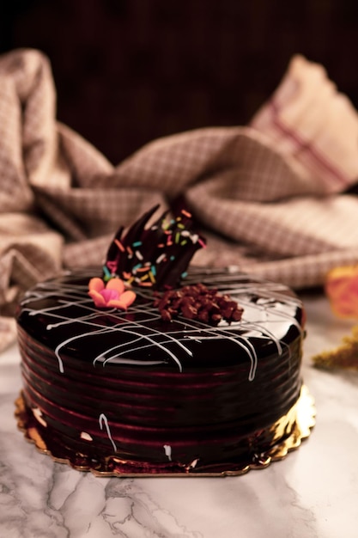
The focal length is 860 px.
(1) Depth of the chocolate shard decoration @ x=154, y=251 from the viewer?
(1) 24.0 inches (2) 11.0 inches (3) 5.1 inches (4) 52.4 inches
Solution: (1) 24.0 inches
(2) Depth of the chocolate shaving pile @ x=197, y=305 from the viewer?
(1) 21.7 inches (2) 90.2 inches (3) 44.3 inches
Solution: (1) 21.7 inches
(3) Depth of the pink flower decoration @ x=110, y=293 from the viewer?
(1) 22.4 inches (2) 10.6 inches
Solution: (1) 22.4 inches
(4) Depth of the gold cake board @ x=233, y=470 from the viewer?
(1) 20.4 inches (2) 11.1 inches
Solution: (1) 20.4 inches
